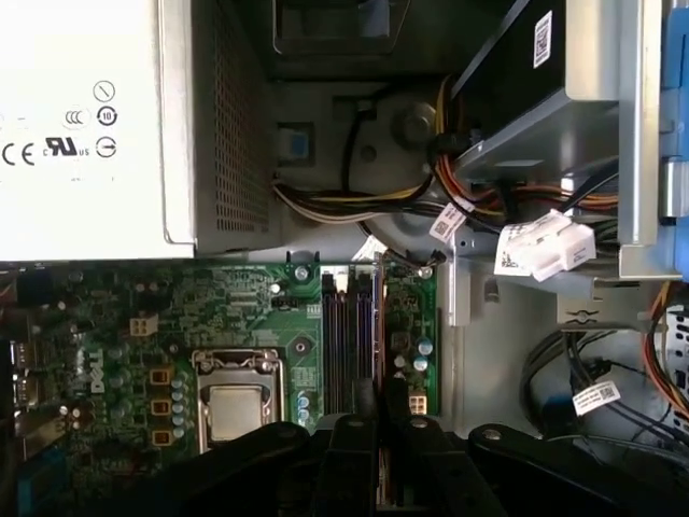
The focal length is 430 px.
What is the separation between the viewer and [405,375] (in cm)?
24.7

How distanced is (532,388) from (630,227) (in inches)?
7.78

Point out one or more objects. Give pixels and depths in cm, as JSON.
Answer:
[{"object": "white connector", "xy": [543, 245], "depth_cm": 13.5}, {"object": "silver power supply", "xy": [87, 120], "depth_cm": 10.3}]

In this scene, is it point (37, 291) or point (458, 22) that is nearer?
point (458, 22)

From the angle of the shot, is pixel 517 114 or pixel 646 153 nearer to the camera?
pixel 646 153

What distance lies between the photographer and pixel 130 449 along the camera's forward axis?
0.831 feet

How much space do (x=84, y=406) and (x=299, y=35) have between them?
0.819 ft

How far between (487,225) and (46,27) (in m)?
0.20

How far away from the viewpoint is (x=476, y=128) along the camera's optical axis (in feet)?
0.58

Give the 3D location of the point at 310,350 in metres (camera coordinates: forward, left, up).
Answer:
(0.252, 0.020, -0.052)

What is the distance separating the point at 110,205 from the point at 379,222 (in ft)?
0.57

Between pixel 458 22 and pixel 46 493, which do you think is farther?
pixel 46 493

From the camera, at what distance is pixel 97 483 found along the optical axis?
254mm

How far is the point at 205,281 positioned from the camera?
249mm

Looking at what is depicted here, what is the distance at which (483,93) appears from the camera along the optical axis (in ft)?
0.54

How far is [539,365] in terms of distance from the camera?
0.26 m

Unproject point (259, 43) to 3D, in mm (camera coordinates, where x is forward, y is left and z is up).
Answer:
(186, 38, 97)

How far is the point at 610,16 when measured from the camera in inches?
4.03
